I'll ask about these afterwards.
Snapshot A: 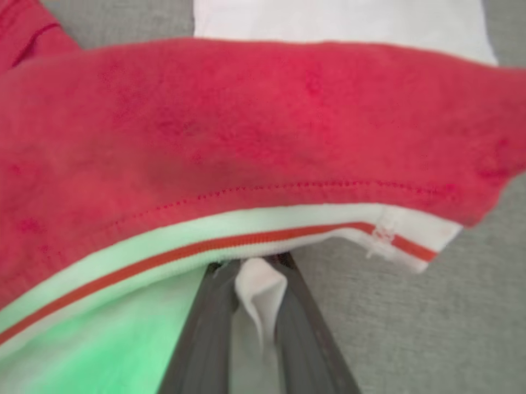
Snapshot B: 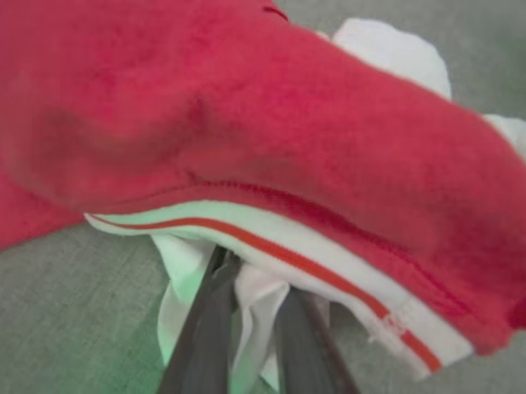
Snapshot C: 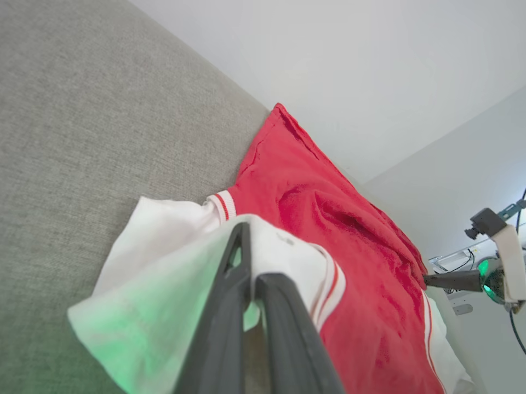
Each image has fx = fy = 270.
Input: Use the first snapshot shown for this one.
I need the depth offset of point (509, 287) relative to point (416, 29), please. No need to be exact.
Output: My estimate is -2 cm.
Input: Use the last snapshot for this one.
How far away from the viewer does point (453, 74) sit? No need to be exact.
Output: Roughly 59 cm.
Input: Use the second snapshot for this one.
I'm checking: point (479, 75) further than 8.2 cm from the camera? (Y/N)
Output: Y
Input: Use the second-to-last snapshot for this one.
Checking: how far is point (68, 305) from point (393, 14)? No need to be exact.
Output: Roughly 26 cm.
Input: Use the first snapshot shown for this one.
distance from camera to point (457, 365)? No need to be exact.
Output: It's roughly 12 cm from the lens.
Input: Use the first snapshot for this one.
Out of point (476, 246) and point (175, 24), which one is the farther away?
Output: Point (175, 24) is further away.
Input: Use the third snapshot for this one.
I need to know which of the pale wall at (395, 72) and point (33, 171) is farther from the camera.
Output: The farther one is the pale wall at (395, 72).
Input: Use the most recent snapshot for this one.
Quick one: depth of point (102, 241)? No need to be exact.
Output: I'd estimate 13 cm.
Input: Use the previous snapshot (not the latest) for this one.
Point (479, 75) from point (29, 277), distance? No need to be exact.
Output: That's roughly 28 cm.
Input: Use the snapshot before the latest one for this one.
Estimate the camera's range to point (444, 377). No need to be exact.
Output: Around 11 cm.
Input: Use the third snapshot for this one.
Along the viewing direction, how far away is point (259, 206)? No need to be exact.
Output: The depth is 20 cm.
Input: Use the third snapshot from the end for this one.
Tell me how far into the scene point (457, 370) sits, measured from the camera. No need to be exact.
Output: Depth: 11 cm.
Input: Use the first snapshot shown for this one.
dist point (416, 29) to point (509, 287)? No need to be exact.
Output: roughly 13 cm
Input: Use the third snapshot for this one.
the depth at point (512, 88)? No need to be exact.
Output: Roughly 65 cm.
